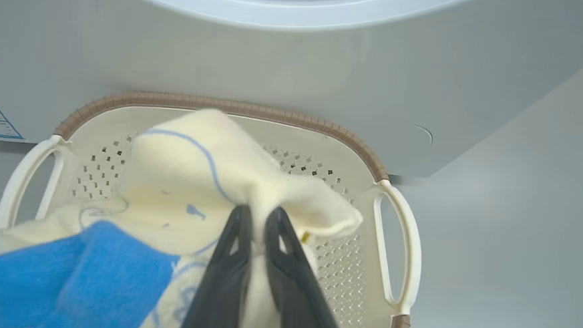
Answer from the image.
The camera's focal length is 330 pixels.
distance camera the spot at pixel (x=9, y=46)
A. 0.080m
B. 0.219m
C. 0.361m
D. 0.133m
B

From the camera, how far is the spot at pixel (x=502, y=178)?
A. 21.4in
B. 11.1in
A

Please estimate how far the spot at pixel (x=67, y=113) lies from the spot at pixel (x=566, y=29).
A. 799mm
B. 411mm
B

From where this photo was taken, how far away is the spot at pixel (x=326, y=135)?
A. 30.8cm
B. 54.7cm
A

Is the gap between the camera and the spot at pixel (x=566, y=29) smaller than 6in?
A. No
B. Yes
A

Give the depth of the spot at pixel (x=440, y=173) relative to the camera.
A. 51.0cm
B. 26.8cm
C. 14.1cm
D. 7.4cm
A

